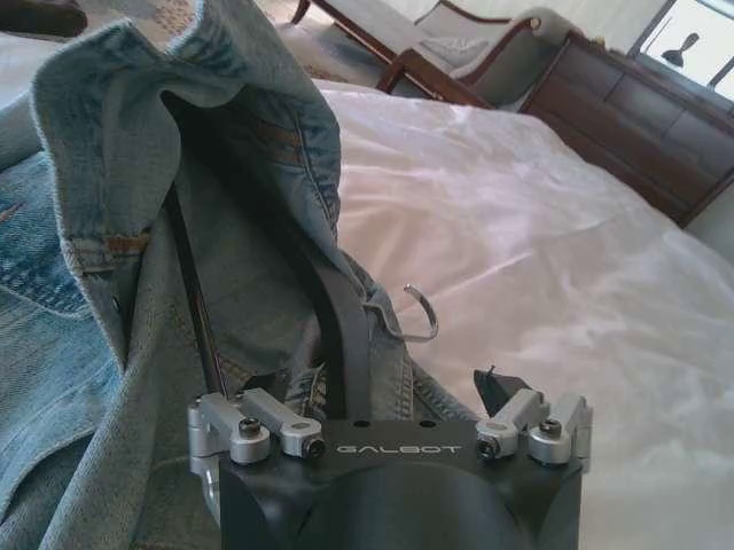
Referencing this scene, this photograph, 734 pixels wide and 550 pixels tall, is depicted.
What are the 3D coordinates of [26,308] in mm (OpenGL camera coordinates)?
(-182, -17, -241)

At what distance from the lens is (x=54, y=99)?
0.187 metres

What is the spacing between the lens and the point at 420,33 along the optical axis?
3260 mm

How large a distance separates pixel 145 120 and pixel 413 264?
0.294 m

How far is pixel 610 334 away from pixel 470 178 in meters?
0.336

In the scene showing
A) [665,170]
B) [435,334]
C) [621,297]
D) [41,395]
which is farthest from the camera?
[665,170]

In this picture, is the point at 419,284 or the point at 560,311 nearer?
the point at 419,284

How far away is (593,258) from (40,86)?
73.2cm

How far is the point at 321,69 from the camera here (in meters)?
2.975

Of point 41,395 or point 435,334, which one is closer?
point 41,395

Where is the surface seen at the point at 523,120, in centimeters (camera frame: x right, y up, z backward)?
(44.7, 43.2, -123.0)

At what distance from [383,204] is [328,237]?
240mm

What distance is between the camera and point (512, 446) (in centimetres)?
11.8

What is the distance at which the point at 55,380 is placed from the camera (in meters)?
0.215

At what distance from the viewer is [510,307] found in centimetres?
48.8

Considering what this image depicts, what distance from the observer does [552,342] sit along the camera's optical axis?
0.476 m

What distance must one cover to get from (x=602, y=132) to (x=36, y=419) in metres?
2.903

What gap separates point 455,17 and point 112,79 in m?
3.693

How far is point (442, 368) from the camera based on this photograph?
1.230 feet

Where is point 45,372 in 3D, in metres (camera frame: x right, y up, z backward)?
(-0.156, -0.047, -0.219)

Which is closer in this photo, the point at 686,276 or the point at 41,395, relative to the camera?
the point at 41,395

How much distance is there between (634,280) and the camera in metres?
0.729

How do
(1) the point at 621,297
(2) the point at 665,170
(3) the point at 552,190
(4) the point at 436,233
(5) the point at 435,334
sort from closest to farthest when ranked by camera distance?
(5) the point at 435,334 < (4) the point at 436,233 < (1) the point at 621,297 < (3) the point at 552,190 < (2) the point at 665,170
